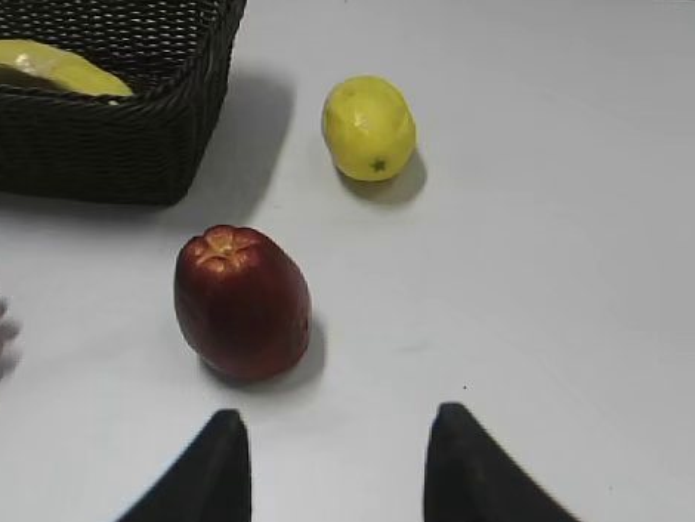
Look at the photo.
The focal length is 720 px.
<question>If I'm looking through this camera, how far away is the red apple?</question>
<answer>360 mm</answer>
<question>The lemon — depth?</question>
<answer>468 mm</answer>
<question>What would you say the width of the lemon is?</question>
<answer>60 mm</answer>
